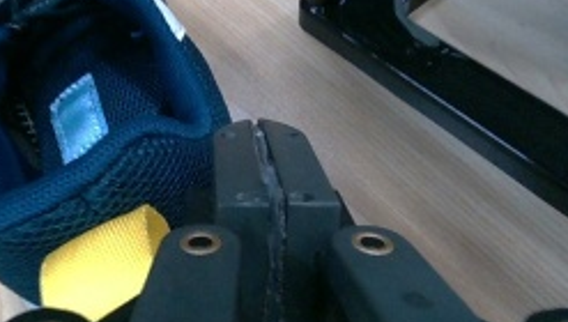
Judging by depth only, is point (419, 274) nearer to the viewer than point (3, 3)? (yes/no) yes
I'm trying to figure out if point (355, 47) or point (256, 265) is closer to the camera. Which? Point (256, 265) is closer to the camera.
Is point (417, 164) more than 47 centimeters from where the picture was taken? (yes/no) no
How far into the scene is point (221, 201), counting from the camera? Estimated at 7.8 centimeters.
30 centimeters: is point (500, 83) farther than that from the camera? (yes/no) no
